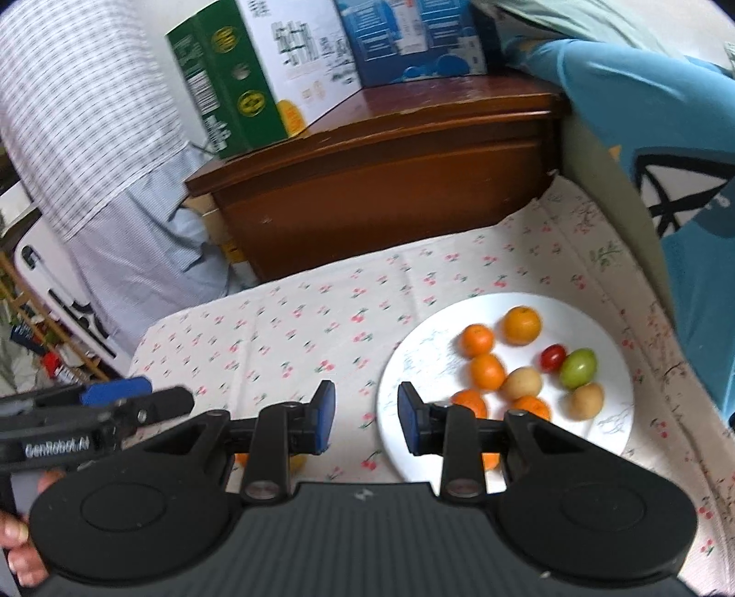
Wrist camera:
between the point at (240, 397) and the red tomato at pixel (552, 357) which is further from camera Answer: the point at (240, 397)
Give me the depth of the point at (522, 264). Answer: 0.346 meters
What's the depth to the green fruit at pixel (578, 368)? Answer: 0.218 meters
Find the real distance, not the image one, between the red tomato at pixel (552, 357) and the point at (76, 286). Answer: 0.986 meters
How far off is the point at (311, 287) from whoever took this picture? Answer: 0.417 meters
